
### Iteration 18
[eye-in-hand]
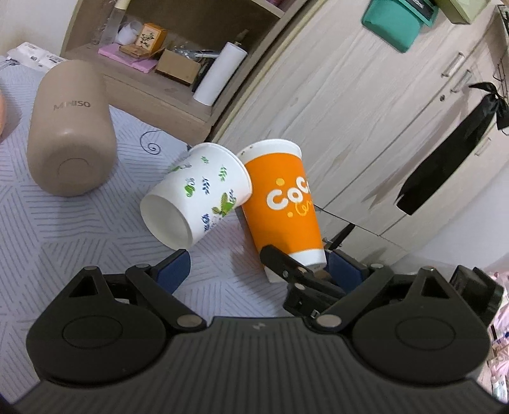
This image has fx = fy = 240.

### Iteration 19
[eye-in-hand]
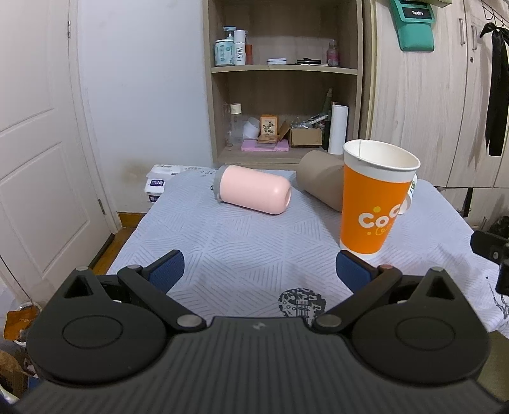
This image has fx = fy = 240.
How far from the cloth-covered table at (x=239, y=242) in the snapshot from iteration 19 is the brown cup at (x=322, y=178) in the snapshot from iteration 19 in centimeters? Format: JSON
{"answer_cm": 15.9}
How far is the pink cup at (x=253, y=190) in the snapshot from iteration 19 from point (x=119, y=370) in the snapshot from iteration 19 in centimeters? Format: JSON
{"answer_cm": 29.6}
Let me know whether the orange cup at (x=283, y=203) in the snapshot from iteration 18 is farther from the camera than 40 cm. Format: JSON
{"answer": false}
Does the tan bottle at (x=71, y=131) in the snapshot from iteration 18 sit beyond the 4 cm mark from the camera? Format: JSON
{"answer": true}
